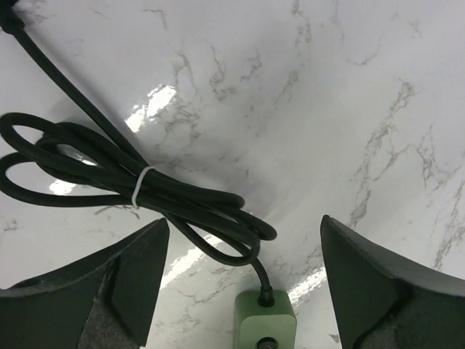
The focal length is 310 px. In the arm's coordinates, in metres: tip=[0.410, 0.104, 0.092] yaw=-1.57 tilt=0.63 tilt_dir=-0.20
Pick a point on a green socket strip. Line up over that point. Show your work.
Green socket strip: pixel (265, 330)
Spot straight below the gripper: (233, 198)
Offset right in the image ≈ 0.024 m
Offset up in the image ≈ -0.109 m
Image right, in the arm's axes = (cos(yaw), sin(yaw)) = (cos(-1.57), sin(-1.57)) = (0.001, -1.000)
Image up, in the arm's axes = (-sin(yaw), cos(yaw)) = (1.000, 0.001)
Move = offset right × image right + offset up × image up = 0.024 × (0.001, -1.000) + (-0.109) × (1.000, 0.001) = (-0.109, -0.024) m
Goal = tip + move = (0.410, 0.104) + (-0.109, -0.024) = (0.301, 0.080) m
Distance to move = √((-0.109)² + (-0.024)²) = 0.112 m
Lined up already (within 0.02 m)? 0.112 ≥ 0.02, so no
